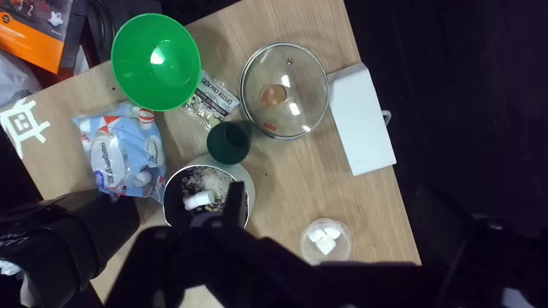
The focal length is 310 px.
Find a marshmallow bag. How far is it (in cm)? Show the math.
Location: (123, 149)
Endpoints: (110, 108), (138, 197)
Size in pixels = √((138 − 110)² + (197 − 108)²) = 93 px
True size ≈ 17.6 cm
Distance from the camera = focal length × true size ÷ size in pixels = 310 × 17.6 ÷ 93 = 58.7 cm
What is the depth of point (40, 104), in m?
0.637
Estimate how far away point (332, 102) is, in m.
0.528
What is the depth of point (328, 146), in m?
0.609
